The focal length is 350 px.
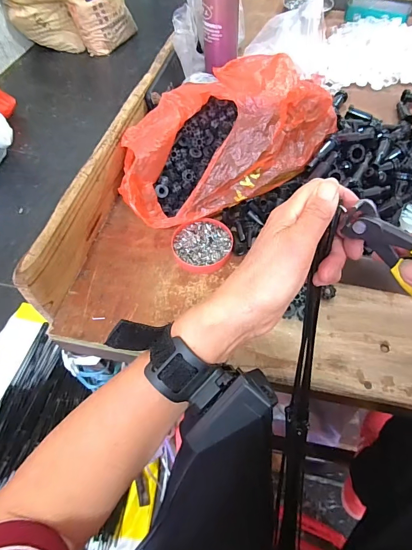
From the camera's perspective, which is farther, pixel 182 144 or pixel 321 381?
pixel 182 144

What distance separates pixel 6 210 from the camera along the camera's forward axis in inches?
66.98

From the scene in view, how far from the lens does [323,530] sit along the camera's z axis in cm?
78.9

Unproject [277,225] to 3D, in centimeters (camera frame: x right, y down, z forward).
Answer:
(5.1, -3.5, 24.4)

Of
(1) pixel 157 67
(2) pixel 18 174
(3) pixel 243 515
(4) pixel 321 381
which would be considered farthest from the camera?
(2) pixel 18 174

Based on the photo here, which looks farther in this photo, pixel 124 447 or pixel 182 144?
pixel 182 144

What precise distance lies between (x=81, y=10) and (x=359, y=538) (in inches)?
116.38

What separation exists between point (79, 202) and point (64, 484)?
0.997 feet

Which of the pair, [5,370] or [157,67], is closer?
[157,67]

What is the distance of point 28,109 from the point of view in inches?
79.82

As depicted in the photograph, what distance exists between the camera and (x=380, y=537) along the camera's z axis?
431 millimetres

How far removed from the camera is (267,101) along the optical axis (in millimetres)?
416

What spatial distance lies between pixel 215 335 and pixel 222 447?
0.850 ft

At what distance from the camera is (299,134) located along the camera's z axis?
18.89 inches

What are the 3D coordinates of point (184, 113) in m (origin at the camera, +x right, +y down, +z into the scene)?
(-0.031, -0.240, 0.512)

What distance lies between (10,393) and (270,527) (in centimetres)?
100.7

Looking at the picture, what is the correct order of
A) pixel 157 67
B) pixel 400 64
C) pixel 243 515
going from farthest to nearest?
pixel 400 64 → pixel 157 67 → pixel 243 515

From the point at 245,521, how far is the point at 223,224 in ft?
1.230

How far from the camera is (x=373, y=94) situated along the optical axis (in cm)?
68.7

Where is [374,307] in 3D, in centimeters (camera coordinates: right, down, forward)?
(20.9, 4.0, 42.5)

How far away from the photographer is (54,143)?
6.184 feet

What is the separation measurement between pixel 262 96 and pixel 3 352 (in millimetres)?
1249

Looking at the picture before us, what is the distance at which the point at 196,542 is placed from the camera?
1.341ft
